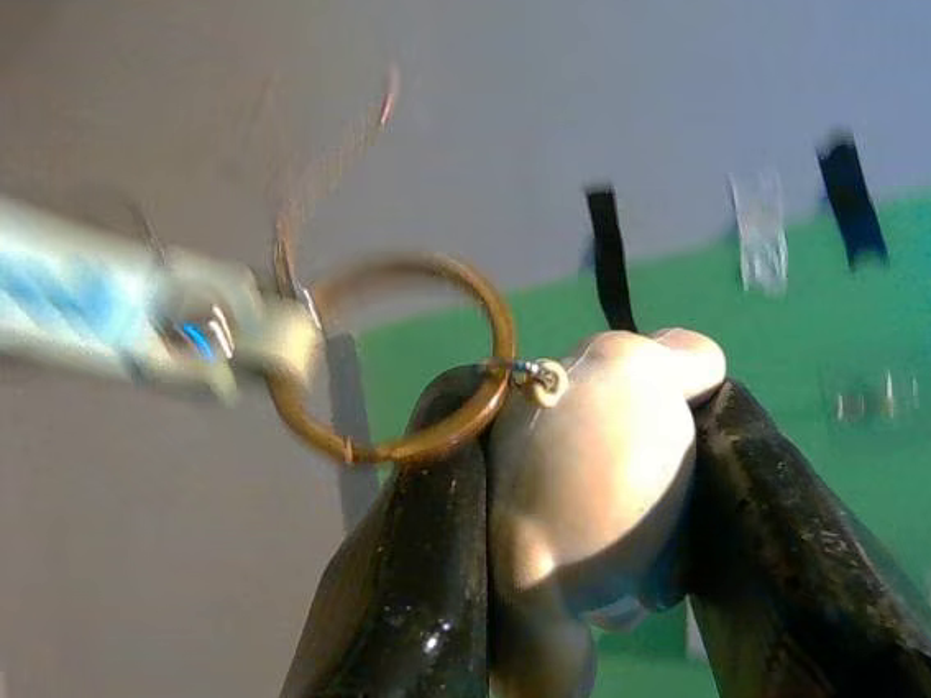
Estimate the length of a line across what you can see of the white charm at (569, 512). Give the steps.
Actual span ~ 2.0 cm
Endpoints: (493, 491), (667, 541)
Apparent span = sqrt((667 - 493)**2 + (541 - 491)**2) = 181 px
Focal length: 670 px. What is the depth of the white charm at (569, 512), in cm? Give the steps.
Distance from the camera = focal length * actual span / apparent span = 670 * 2.0 / 181 = 7.4 cm
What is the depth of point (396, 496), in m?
0.068
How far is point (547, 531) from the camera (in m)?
0.071
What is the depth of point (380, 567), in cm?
6.2
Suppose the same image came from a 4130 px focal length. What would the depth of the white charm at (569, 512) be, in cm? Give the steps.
Distance from the camera = focal length * actual span / apparent span = 4130 * 2.0 / 181 = 45.6 cm
